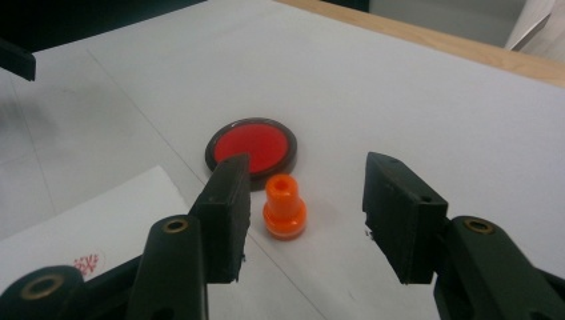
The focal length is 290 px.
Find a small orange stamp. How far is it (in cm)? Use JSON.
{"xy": [284, 207], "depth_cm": 15.7}
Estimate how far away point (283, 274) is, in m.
0.16
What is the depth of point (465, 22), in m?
1.34
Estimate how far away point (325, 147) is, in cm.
22.9
